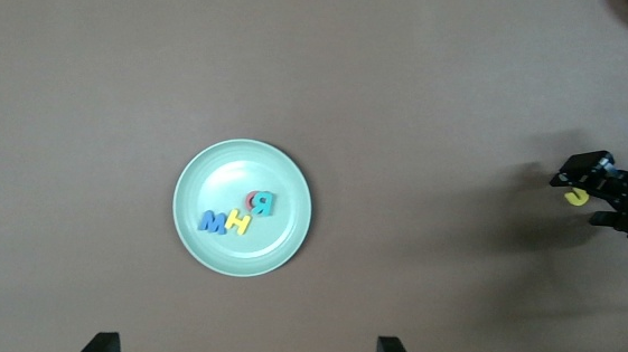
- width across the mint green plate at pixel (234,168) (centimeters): 20
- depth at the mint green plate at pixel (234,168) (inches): 25
